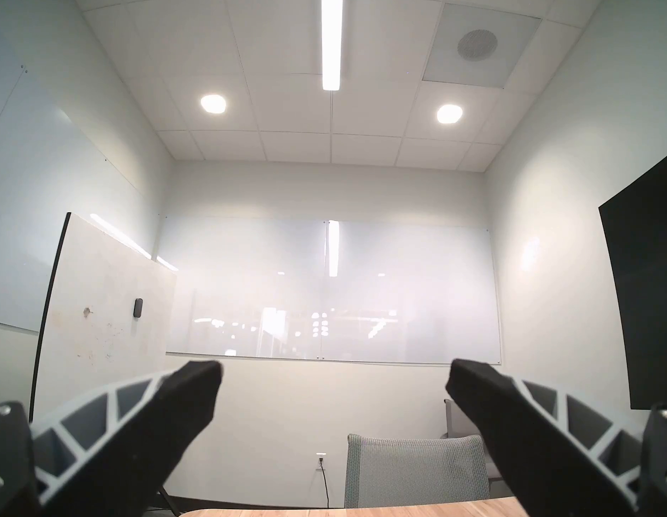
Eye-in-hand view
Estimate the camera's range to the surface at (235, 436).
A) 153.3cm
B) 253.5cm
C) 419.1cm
B
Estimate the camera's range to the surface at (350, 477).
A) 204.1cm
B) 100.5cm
B
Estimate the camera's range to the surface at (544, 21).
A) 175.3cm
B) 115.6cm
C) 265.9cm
A
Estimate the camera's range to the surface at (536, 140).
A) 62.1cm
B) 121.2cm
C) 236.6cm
C
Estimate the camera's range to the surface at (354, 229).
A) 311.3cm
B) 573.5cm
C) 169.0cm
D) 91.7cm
A
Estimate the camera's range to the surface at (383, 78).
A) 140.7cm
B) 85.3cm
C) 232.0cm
C
